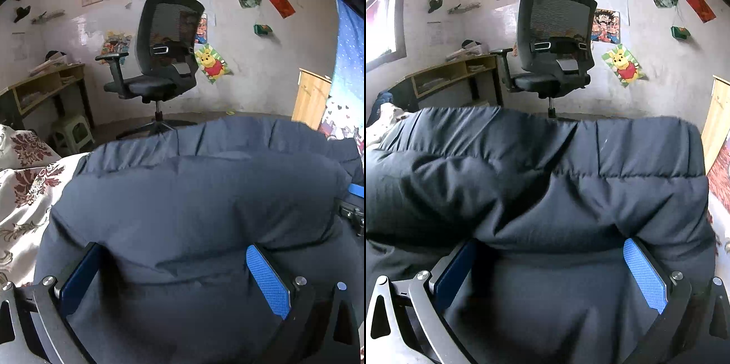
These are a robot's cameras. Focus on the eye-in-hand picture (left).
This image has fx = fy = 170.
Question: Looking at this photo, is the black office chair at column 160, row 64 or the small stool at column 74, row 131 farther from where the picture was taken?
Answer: Measured from the camera, the farther of the black office chair at column 160, row 64 and the small stool at column 74, row 131 is the small stool.

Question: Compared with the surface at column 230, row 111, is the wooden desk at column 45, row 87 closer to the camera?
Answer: yep

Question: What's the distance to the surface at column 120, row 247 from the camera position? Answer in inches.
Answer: The camera is separated from the surface at column 120, row 247 by 4 inches.

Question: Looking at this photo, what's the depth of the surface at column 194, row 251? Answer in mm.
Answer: The surface at column 194, row 251 is at a depth of 100 millimeters.

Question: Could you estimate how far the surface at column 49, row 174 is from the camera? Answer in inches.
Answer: Relative to the camera, the surface at column 49, row 174 sits at a depth of 12 inches.

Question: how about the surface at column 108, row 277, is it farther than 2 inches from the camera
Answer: yep

